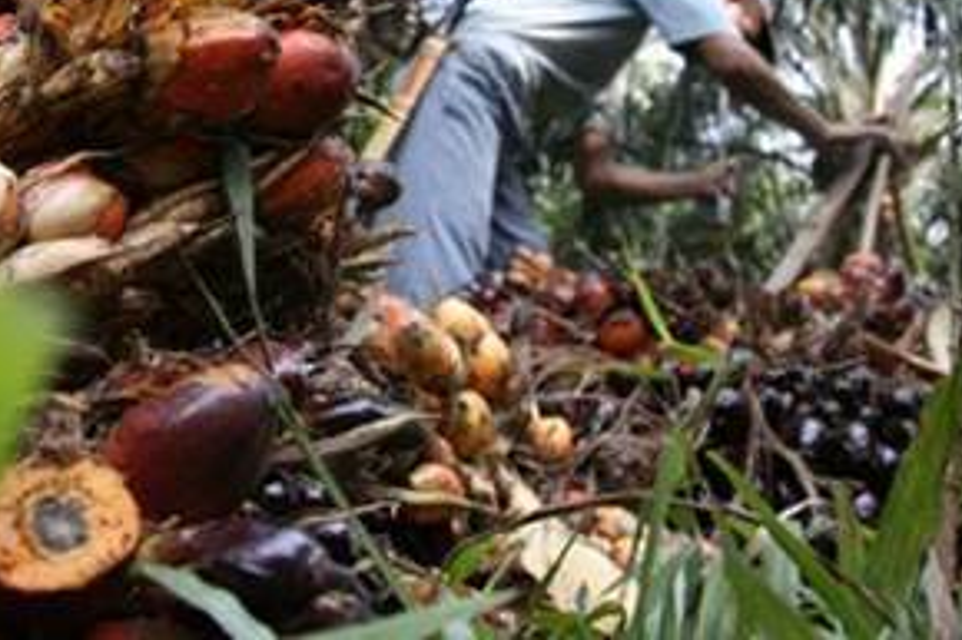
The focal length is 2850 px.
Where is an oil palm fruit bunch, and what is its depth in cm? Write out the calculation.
Position in the image: (821, 429)
Opposite edges: (711, 426), (917, 436)
Size in pixels = √((917 − 711)² + (436 − 426)²) = 206 px
Actual size ≈ 31.5 cm
Depth = focal length × actual size ÷ size in pixels = 2850 × 31.5 ÷ 206 = 435.8 cm
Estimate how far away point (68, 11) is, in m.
3.281
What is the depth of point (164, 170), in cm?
330.5
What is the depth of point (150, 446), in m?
2.975
